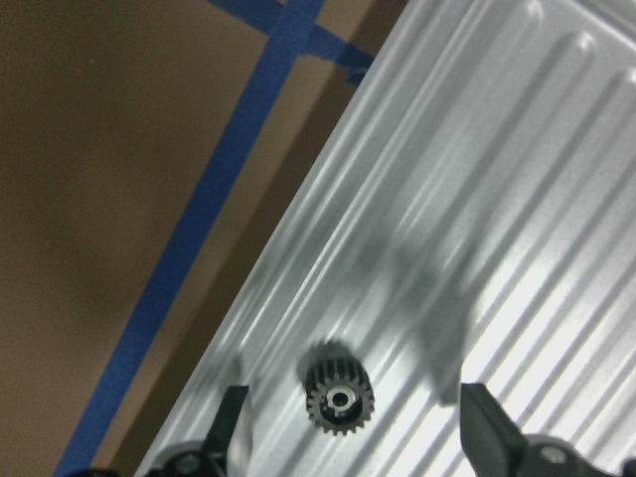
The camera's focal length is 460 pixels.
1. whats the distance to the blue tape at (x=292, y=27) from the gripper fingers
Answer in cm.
12.5
